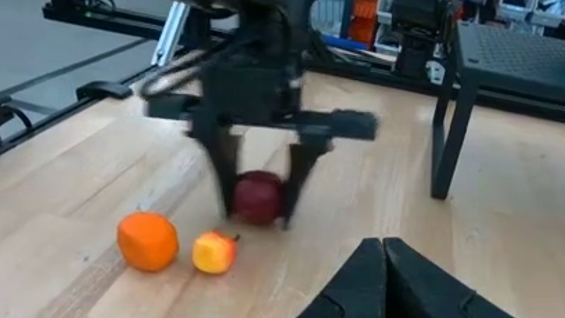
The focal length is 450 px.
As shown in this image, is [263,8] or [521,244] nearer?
[263,8]

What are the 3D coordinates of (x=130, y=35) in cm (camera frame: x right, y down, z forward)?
(-26.2, -21.6, 83.0)

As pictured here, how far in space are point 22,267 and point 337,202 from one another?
25.1 centimetres

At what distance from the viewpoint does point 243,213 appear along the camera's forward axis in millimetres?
368

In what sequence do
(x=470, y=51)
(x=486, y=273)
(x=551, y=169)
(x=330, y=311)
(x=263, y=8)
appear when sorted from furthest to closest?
1. (x=551, y=169)
2. (x=470, y=51)
3. (x=486, y=273)
4. (x=263, y=8)
5. (x=330, y=311)

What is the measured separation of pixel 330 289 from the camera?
74mm

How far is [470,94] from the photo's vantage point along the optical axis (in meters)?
0.381

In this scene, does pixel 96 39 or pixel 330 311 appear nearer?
pixel 330 311

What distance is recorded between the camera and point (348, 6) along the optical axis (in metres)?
2.684

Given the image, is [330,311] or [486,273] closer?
[330,311]

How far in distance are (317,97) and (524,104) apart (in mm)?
329

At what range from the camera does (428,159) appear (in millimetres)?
514

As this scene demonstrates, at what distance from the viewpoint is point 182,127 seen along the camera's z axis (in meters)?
0.531

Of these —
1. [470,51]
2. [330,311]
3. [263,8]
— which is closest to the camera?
[330,311]

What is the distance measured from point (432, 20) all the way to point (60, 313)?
58.1cm

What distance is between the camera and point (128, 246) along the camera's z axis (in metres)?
0.316

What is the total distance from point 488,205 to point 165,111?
32.1 cm

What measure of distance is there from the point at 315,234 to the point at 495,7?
212.4 centimetres

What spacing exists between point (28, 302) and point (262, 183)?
0.578ft

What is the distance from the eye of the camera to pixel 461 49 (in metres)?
0.423

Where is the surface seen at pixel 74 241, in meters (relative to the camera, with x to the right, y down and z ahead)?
(-0.154, 0.062, 0.350)

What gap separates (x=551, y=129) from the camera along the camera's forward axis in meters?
0.632

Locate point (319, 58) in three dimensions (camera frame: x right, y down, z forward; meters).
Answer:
(0.063, -0.164, 0.738)
